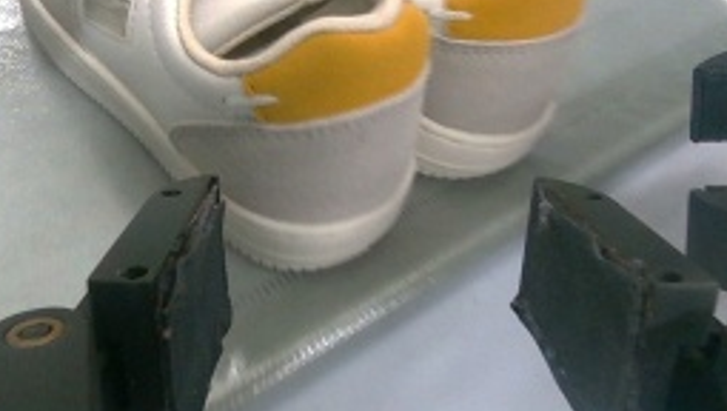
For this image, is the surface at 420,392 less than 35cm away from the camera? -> yes
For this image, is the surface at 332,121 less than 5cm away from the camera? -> no
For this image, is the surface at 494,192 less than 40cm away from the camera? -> yes
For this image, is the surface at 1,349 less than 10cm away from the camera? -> yes
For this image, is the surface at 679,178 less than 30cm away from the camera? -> yes
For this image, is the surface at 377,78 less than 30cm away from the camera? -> yes
